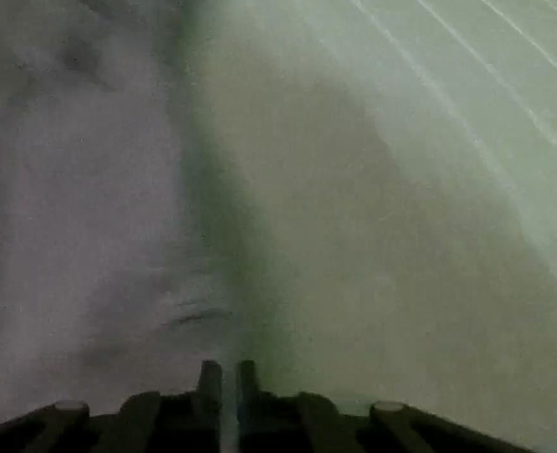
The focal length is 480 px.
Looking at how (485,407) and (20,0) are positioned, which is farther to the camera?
(20,0)

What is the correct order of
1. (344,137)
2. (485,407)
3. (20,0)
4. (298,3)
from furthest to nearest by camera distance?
(20,0) > (298,3) > (344,137) > (485,407)

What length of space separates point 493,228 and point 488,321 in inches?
1.56

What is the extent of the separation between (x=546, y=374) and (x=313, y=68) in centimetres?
21.0

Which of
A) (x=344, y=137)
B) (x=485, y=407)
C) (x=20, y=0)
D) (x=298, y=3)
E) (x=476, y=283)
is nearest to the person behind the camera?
(x=485, y=407)

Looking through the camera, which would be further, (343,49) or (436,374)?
(343,49)

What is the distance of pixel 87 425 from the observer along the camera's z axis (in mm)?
77

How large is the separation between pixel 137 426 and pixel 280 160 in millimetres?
188

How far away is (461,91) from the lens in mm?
225

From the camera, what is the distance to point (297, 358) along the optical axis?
0.190 m

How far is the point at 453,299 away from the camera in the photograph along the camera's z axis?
0.176 metres

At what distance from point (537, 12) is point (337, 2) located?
13.7 cm

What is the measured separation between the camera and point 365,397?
170 millimetres

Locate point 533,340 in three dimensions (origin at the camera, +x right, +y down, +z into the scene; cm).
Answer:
(9.5, 4.1, 15.5)

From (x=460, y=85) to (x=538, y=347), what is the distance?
5.42 inches

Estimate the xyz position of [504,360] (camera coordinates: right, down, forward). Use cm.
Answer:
(8.4, 4.7, 15.6)

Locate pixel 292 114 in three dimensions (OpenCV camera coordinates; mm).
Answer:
(8, -63, 263)

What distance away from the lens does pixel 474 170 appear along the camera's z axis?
0.657 ft

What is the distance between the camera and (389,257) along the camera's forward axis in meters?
0.196

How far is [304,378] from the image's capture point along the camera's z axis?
0.605 ft

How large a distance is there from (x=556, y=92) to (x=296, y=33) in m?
0.173

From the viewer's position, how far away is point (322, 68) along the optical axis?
0.898 feet

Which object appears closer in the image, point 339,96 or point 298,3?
point 339,96
